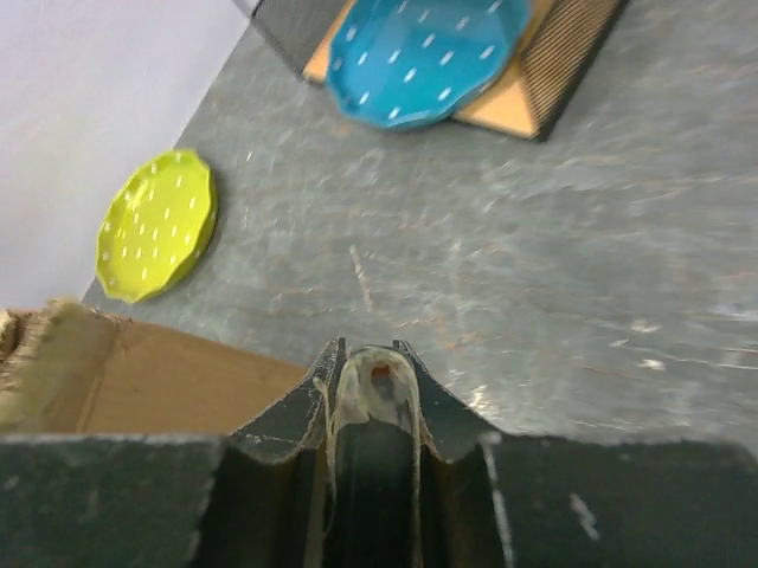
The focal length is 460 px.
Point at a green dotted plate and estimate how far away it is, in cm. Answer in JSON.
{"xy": [159, 224], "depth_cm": 56.4}
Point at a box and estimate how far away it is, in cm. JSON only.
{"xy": [525, 103], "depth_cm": 37.3}
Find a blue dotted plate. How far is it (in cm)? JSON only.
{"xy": [409, 59], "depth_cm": 43.1}
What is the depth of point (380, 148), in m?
0.45
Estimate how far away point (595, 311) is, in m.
0.31
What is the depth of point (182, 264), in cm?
50.3
